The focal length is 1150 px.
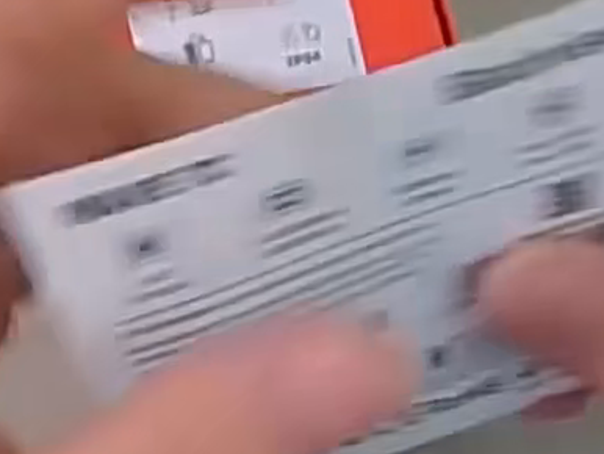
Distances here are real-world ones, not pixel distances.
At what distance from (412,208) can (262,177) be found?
23 mm

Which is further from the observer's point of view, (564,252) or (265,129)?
(564,252)

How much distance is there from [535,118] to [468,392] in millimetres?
49

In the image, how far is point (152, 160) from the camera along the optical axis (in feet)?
0.432

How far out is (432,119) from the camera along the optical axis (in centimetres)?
14.1

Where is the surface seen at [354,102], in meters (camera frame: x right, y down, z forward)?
(0.006, -0.015, 0.135)

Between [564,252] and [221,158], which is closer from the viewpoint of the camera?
[221,158]

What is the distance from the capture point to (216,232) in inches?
5.53

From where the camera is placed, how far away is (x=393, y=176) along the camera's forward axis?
0.144 meters

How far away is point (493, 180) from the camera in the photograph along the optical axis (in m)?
0.151

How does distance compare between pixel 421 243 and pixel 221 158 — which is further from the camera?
pixel 421 243

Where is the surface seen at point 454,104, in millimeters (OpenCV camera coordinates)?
(19, -15, 140)

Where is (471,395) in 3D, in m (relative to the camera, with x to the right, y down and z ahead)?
(0.026, 0.026, 0.176)

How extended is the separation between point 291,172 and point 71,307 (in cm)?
3.2

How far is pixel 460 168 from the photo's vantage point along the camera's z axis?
14.8cm

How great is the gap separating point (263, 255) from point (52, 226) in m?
0.026

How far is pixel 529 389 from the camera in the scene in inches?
7.12

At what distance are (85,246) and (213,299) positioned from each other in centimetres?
1.9

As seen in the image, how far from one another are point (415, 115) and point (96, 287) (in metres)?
0.044

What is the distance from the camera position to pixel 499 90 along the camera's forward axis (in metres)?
0.141

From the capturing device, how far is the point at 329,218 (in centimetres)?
14.4
